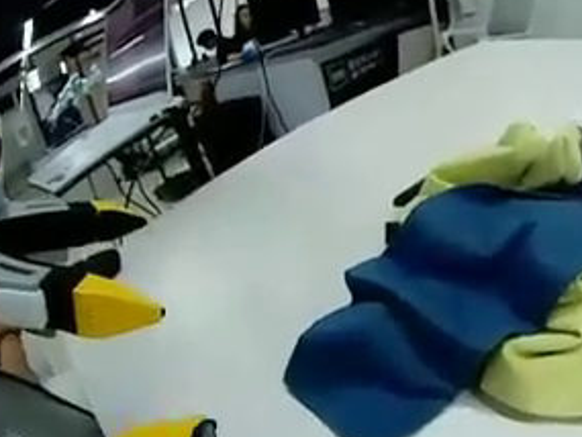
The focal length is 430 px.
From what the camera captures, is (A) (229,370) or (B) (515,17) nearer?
(A) (229,370)

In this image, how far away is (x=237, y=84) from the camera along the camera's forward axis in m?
2.652

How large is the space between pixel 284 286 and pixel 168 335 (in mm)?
113

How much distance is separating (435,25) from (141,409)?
2.650 m

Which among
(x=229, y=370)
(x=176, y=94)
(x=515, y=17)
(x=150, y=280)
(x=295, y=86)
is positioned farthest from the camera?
(x=295, y=86)

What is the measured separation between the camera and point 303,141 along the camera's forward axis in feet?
2.243

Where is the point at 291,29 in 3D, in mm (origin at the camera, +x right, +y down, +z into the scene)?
(-79, -1302, 2835)

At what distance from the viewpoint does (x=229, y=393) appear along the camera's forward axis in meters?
0.269

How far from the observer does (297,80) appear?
227.9 centimetres

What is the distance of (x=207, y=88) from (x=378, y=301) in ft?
9.883

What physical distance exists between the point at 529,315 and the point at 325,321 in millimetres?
114

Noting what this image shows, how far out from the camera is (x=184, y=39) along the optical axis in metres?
5.733

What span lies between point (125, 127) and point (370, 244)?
52.9 cm

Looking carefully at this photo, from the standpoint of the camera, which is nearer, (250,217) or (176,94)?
(250,217)

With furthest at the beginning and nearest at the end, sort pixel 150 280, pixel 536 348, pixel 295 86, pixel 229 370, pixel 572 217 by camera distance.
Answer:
pixel 295 86, pixel 150 280, pixel 229 370, pixel 572 217, pixel 536 348

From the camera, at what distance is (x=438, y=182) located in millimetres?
304

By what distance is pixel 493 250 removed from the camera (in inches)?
8.97

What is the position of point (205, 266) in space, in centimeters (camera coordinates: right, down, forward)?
(-9.0, 4.7, 43.5)

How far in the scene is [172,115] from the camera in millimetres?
675

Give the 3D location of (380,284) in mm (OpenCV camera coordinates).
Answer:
(49, 37, 232)

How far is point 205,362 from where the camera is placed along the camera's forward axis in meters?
0.306

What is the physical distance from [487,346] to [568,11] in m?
2.722

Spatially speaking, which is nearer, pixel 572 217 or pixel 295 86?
pixel 572 217
